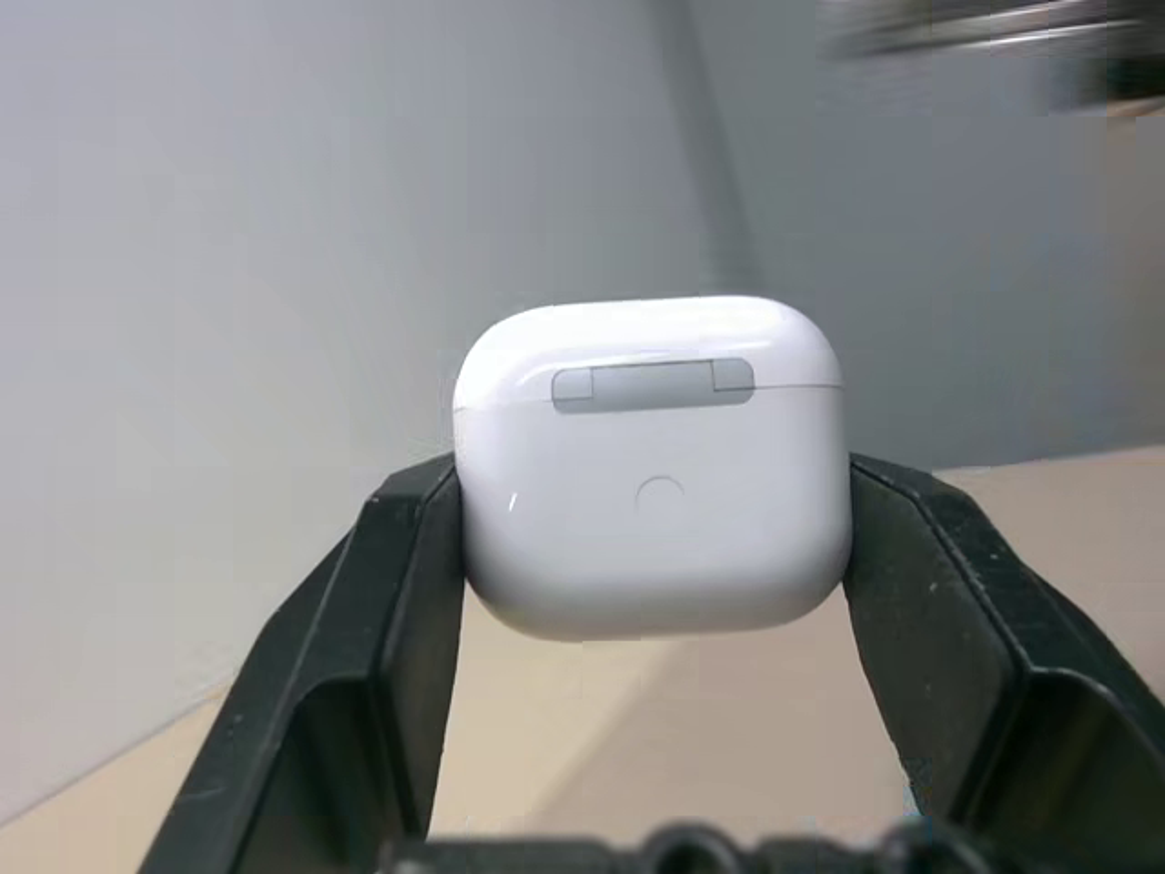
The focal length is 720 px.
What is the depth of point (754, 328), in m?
0.086
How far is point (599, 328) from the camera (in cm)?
8.8
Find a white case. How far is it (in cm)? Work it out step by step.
Pixel: (652, 463)
Opposite edges: (460, 480), (845, 454)
Apparent size = sqrt((845 - 460)**2 + (480 - 454)**2) = 386 px
Physical size ~ 4.7 cm
Distance = focal length * physical size / apparent size = 720 * 4.7 / 386 = 8.8 cm
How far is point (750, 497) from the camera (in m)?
0.085
